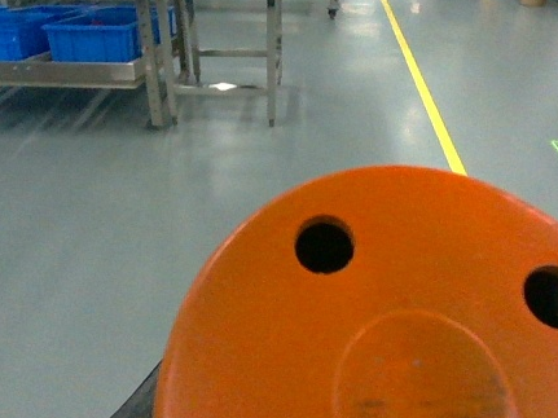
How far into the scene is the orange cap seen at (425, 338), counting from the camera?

roughly 73mm

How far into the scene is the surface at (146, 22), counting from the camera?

roughly 2154mm

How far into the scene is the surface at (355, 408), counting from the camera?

roughly 69mm

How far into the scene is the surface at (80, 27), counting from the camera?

roughly 2090mm

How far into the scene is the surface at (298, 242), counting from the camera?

roughly 83mm

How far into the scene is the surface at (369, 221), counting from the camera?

roughly 83mm

